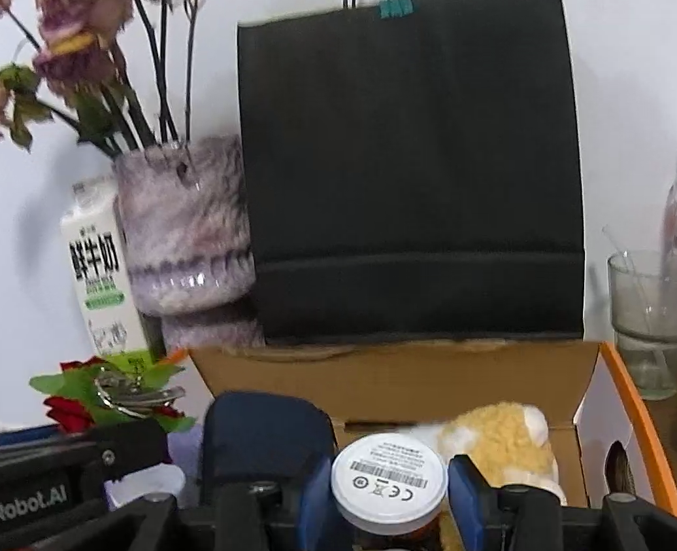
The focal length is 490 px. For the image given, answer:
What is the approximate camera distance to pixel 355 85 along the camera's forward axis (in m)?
0.35

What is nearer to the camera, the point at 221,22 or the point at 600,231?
the point at 600,231

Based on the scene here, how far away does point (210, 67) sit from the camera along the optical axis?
0.47 metres

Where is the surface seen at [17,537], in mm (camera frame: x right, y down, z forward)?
(-89, 64, 95)

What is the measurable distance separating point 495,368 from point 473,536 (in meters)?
0.24

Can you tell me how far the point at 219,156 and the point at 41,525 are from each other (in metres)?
0.35

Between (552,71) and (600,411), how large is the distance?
0.23 m

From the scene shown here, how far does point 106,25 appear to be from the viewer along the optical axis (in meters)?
0.30

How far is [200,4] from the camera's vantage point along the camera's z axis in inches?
17.86

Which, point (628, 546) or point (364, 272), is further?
point (364, 272)

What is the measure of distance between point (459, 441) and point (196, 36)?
1.555 ft

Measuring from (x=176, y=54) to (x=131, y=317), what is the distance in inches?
11.11

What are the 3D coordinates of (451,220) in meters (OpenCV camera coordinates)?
(0.080, -0.040, 0.343)

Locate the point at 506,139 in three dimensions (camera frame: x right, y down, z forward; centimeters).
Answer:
(11.3, -9.7, 31.3)

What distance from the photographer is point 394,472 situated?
138 mm

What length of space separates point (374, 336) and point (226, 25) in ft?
1.17

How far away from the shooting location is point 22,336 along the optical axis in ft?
2.24

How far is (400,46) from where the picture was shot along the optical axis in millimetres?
331

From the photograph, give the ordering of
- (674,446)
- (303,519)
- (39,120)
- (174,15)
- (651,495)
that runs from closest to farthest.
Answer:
(303,519), (651,495), (674,446), (39,120), (174,15)

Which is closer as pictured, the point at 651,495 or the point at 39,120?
the point at 651,495

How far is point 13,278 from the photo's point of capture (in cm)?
65.2

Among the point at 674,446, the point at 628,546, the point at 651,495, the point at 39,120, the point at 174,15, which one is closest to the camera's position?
the point at 628,546

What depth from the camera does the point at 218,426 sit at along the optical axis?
23.6cm
